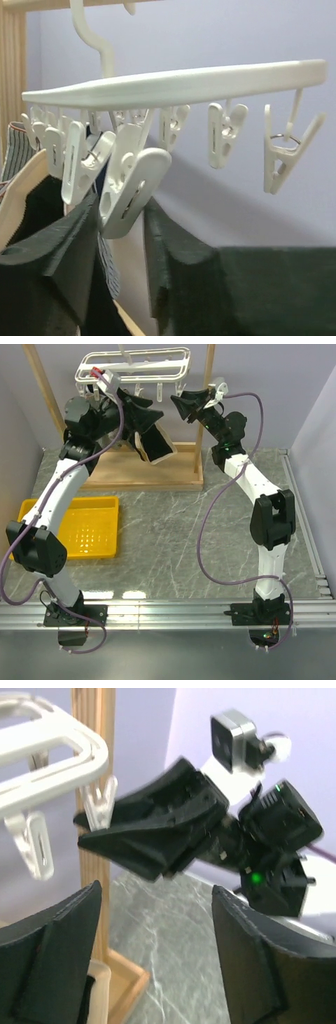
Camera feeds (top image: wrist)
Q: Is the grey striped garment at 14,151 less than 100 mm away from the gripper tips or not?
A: no
